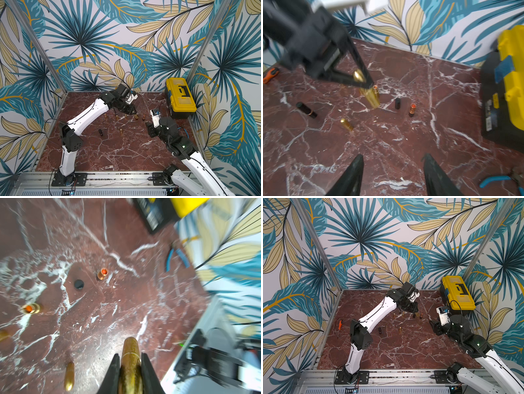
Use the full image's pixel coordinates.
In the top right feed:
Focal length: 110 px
Compared with the jaws, the uncapped lipstick seen at (412, 109) is off to the right.
Relative to the jaws, the side-to-side position of the capped gold tube seen at (347, 125) is 142 mm left.
Right now, the black cap seen at (398, 103) is 294 mm from the gripper tips.
The left/right gap between the gripper fingers and the gold lipstick seen at (371, 98) measures 39 mm left.
From the end effector fingertips to the black tube seen at (306, 110) it is 392 mm.
Projected onto the approach axis, the distance from the fingertips to the uncapped lipstick seen at (412, 109) comes to 241 mm.
